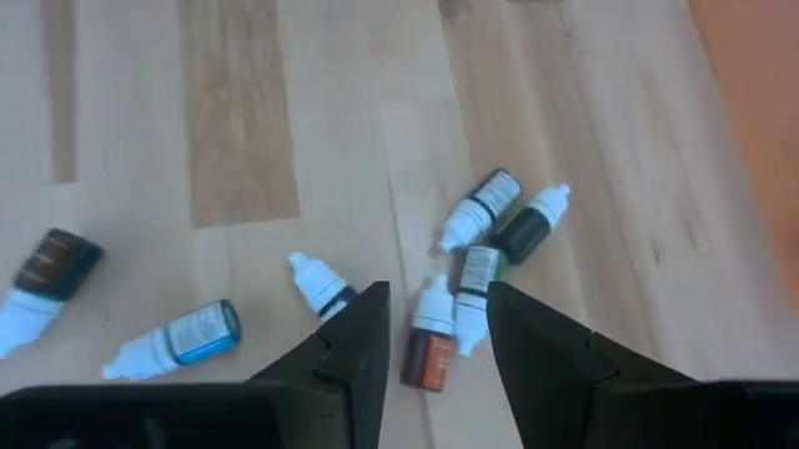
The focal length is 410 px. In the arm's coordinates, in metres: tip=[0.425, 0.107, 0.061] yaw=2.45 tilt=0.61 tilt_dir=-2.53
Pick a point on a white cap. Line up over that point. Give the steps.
White cap: pixel (551, 201)
Spot straight below the gripper: (393, 305)
Gap right in the picture ≈ 0.074 m
Gap up in the picture ≈ 0.049 m
Picture right, in the arm's axes = (cos(yaw), sin(yaw)) = (cos(2.45), sin(2.45)) = (-0.770, 0.638)
Picture up, in the arm's axes = (-sin(yaw), cos(yaw)) = (-0.638, -0.770)
Move = gap right × picture right + gap up × picture up = 0.074 × (-0.770, 0.638) + 0.049 × (-0.638, -0.770) = (-0.088, 0.009) m
New position = tip + move = (0.425, 0.107) + (-0.088, 0.009) = (0.337, 0.116) m
Length of the move = √((-0.088)² + 0.009²) = 0.088 m
Already lined up (within 0.02 m)? 0.088 ≥ 0.02, so no
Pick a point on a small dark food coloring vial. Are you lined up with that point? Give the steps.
Small dark food coloring vial: pixel (428, 351)
Spot straight below the gripper: (393, 305)
Gap right in the picture ≈ 0.012 m
Gap up in the picture ≈ -0.019 m
Picture right, in the arm's axes = (cos(yaw), sin(yaw)) = (cos(2.45), sin(2.45)) = (-0.770, 0.638)
Picture up, in the arm's axes = (-sin(yaw), cos(yaw)) = (-0.638, -0.770)
Move = gap right × picture right + gap up × picture up = 0.012 × (-0.770, 0.638) + (-0.019) × (-0.638, -0.770) = (0.003, 0.022) m
New position = tip + move = (0.425, 0.107) + (0.003, 0.022) = (0.428, 0.129) m
Length of the move = √(0.003² + 0.022²) = 0.022 m
Lined up (within 0.02 m)? 0.022 ≥ 0.02, so no
